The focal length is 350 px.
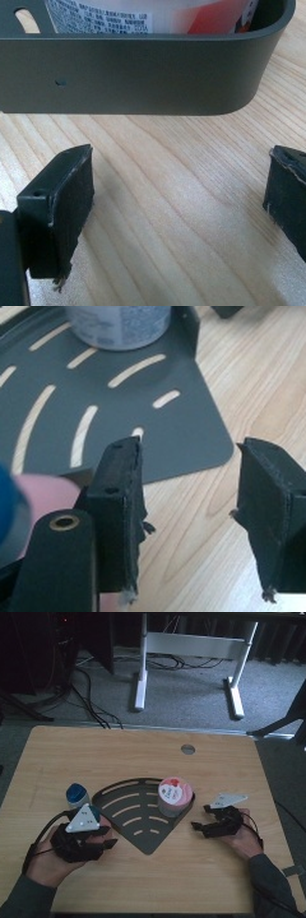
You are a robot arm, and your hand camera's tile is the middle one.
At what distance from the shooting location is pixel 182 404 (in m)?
0.269

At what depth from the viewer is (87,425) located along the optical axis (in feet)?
0.852

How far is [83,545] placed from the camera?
0.066m

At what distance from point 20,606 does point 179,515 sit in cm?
17.9

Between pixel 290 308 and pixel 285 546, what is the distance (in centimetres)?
31.7

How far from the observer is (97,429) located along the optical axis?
259mm

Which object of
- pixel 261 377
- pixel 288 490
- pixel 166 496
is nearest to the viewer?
pixel 288 490

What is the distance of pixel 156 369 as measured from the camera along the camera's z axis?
28.7 centimetres

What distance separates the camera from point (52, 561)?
62mm

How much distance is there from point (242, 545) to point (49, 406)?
172mm

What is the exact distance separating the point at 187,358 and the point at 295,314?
122 millimetres

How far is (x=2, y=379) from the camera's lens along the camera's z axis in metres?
0.282

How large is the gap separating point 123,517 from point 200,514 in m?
0.155

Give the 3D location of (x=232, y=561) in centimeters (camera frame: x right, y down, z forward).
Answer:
(4.9, 6.2, 21.3)

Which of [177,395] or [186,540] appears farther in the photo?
[177,395]

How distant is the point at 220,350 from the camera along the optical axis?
301mm

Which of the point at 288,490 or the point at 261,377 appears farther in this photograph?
the point at 261,377

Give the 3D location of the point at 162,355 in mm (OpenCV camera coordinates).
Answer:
(8, -88, 297)

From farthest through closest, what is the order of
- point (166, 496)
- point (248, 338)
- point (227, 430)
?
point (248, 338) > point (227, 430) > point (166, 496)

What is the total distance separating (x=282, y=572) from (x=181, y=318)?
26.6 centimetres

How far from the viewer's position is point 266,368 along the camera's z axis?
0.956ft

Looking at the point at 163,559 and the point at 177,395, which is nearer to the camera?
the point at 163,559

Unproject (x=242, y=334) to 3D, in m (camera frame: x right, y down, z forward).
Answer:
(0.081, -0.112, 0.311)
